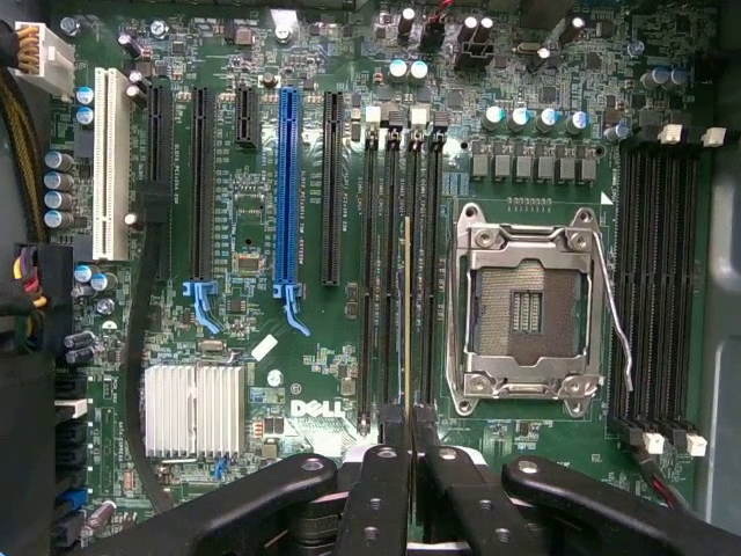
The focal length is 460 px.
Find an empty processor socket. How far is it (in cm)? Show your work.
Location: (527, 306)
Endpoints: (522, 398), (527, 227)
Size in pixels = sqrt((527 - 522)^2 + (398 - 227)^2) = 171 px
Real size: about 8.2 cm
Distance = focal length * real size / size in pixels = 460 * 8.2 / 171 = 22.1 cm
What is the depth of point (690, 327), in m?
0.220
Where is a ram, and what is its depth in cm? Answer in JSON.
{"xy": [405, 314], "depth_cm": 21.3}
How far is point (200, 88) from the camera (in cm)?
20.8
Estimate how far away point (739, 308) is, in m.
0.208
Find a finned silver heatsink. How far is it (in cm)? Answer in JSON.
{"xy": [195, 408], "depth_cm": 21.3}
